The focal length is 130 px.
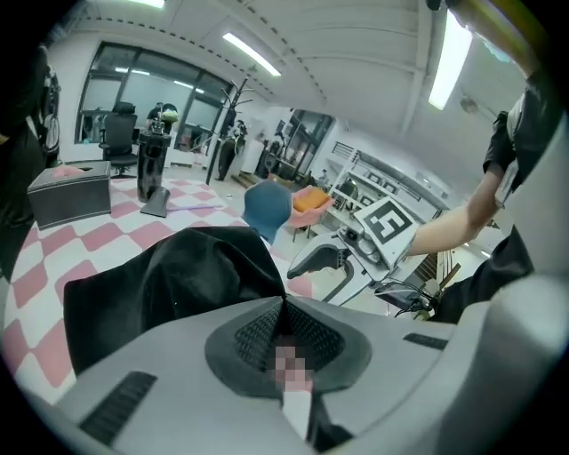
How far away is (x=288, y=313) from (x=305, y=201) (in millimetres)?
2237

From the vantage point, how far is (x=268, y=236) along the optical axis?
3.650ft

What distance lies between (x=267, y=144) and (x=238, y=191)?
6.029ft

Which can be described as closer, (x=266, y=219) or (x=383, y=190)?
(x=266, y=219)

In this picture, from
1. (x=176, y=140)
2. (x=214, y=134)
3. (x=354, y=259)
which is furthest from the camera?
(x=214, y=134)

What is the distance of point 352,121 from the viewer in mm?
2484

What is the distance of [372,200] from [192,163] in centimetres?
414.3

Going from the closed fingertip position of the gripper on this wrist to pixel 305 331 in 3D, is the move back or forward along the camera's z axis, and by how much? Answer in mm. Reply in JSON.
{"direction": "back", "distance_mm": 32}

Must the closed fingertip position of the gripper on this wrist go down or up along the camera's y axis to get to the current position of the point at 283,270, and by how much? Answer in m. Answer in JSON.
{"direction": "down", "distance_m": 0.049}

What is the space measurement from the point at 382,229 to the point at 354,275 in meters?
0.076

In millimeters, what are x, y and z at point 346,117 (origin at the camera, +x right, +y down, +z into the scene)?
(1500, -2674, 2483)

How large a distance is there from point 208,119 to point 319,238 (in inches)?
167.75

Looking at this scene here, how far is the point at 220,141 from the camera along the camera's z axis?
4.259 ft

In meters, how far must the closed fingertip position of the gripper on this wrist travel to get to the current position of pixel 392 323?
0.078

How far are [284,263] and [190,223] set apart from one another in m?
0.270

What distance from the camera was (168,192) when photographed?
29.0cm

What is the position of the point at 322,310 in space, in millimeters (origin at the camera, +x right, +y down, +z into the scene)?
(25, 52, 78)

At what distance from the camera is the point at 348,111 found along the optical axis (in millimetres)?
2239

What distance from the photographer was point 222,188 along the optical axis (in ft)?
8.692

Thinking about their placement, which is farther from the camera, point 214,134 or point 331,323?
point 214,134

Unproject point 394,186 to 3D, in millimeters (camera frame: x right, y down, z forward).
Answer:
(1815, -714, 1780)

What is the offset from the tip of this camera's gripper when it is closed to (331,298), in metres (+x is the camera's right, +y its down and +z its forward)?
(0.059, 0.042, 0.060)

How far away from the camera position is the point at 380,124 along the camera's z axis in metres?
2.016

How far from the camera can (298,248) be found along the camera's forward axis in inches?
78.04

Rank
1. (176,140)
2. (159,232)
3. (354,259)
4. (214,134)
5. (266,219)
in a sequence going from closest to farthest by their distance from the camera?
(354,259), (159,232), (266,219), (176,140), (214,134)

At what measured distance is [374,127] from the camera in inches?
87.43
